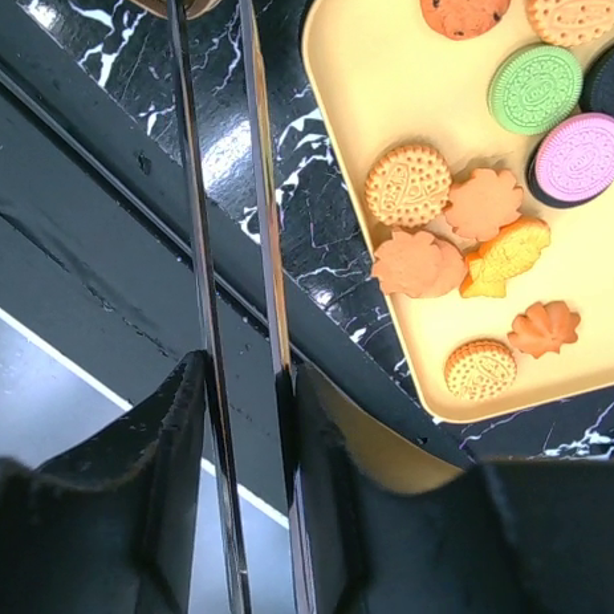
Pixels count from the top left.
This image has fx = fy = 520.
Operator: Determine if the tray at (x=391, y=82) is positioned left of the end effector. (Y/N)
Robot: N
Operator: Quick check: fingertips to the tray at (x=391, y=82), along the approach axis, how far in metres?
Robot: 0.181 m
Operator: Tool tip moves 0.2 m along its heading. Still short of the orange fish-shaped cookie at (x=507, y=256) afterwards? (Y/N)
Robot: N
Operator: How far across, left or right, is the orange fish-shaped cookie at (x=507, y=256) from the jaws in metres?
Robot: Right by 0.149 m
